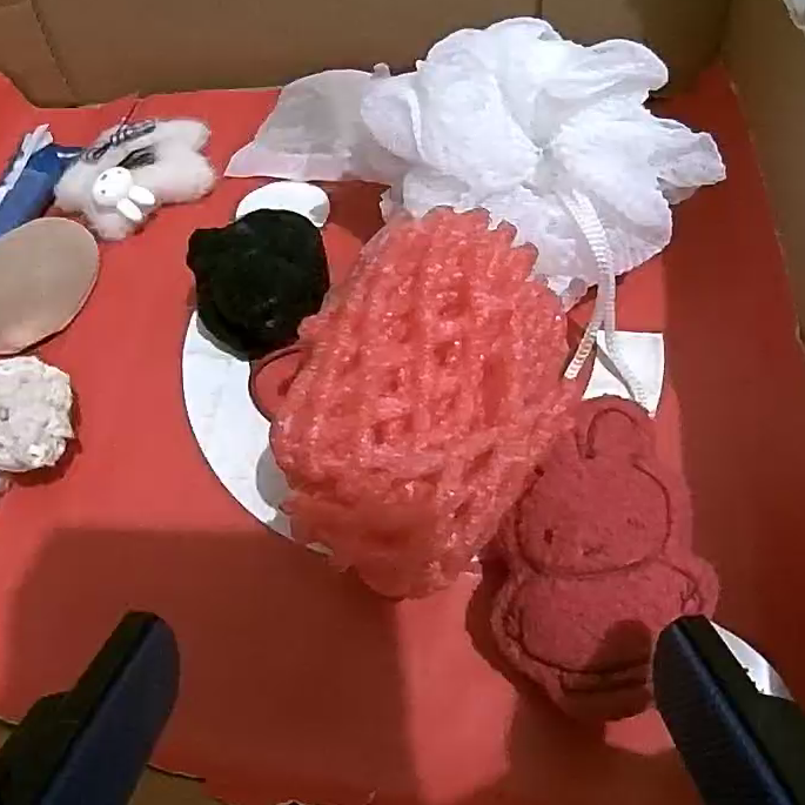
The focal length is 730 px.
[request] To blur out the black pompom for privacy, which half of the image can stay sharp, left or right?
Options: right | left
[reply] right
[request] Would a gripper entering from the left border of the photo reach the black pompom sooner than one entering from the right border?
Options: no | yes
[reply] yes
